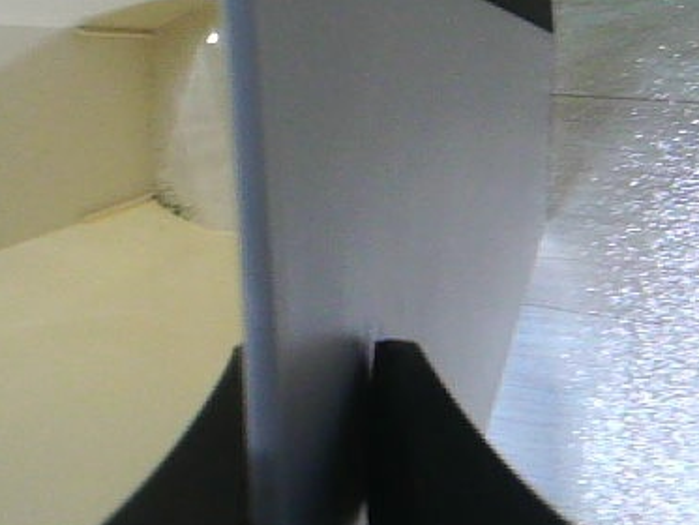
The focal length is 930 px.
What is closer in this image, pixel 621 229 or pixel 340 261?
pixel 340 261

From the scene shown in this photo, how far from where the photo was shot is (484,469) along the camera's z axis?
10.5 cm

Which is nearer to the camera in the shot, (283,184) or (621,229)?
(283,184)

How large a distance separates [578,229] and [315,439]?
0.523m

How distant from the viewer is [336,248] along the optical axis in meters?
0.107

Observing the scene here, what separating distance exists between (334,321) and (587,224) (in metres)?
0.514

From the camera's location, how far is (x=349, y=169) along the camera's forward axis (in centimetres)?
11.3

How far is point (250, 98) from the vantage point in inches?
3.23

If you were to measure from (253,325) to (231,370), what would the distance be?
0.99 inches

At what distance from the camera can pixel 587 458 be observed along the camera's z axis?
0.589m

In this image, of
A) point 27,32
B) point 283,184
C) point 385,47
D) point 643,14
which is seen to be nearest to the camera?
point 283,184

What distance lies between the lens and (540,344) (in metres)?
0.614

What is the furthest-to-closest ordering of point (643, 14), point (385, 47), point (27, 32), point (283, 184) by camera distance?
point (643, 14) → point (27, 32) → point (385, 47) → point (283, 184)

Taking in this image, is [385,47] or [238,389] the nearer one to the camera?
[238,389]

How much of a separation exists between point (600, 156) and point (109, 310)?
324 mm

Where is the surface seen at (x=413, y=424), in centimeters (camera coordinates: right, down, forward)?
(0.7, 1.7, 10.2)

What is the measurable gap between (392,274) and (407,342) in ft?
0.037

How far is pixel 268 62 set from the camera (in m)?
0.085

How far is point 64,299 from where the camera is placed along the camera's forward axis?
0.433m

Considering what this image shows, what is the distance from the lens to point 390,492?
3.85 inches

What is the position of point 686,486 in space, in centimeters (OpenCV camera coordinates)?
(24.5, 16.1, 70.4)

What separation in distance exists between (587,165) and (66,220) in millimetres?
319

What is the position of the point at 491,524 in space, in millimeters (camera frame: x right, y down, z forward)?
(14, 26, 97)
